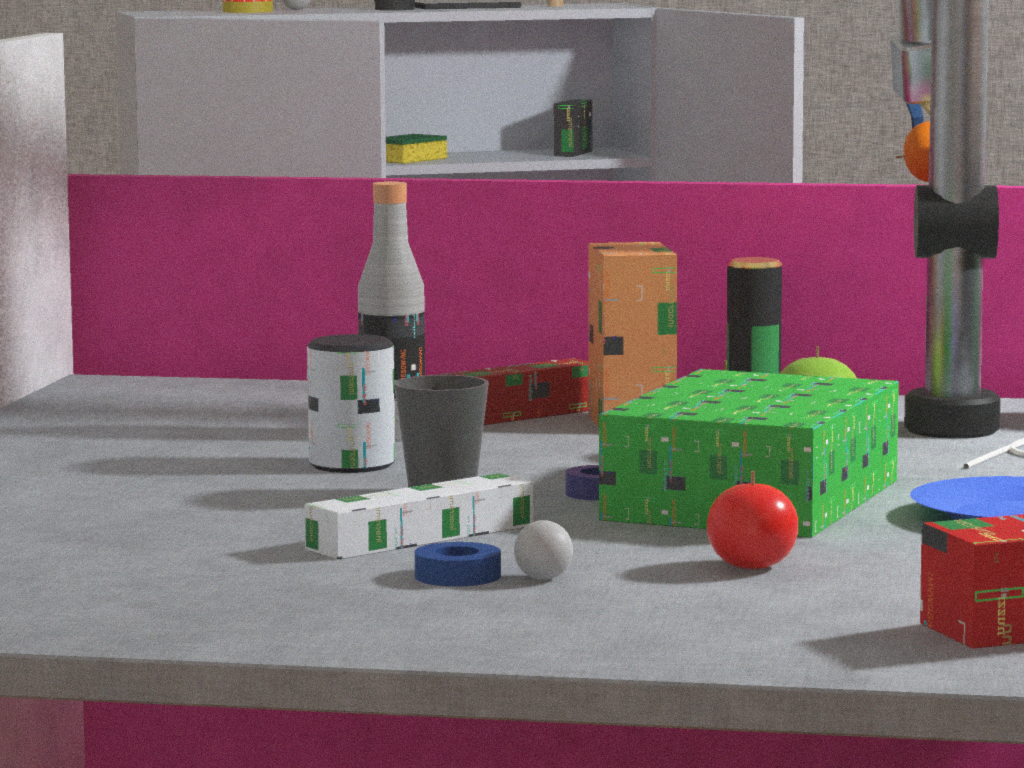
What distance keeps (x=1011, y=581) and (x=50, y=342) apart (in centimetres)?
133.8

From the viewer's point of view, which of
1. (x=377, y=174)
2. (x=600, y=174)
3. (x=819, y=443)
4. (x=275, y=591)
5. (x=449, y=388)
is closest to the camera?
(x=275, y=591)

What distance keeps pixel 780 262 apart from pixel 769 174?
1.020 meters

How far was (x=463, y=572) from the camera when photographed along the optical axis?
2.157 meters

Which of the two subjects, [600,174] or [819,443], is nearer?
[819,443]

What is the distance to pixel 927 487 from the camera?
241.9 cm

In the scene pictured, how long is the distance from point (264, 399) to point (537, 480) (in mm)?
488

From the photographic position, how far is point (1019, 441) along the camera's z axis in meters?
2.675

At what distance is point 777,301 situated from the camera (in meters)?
2.915

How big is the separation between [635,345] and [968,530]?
0.766 meters

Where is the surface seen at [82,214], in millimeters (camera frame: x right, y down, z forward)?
(-446, -176, 3127)

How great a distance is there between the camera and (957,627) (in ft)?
6.535

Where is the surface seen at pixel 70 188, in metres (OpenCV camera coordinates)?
(-0.458, -0.203, 3.125)

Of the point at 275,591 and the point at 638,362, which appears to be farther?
the point at 638,362

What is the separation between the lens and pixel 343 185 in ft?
10.073

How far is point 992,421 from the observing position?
2.725 metres

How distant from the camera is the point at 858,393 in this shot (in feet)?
8.042
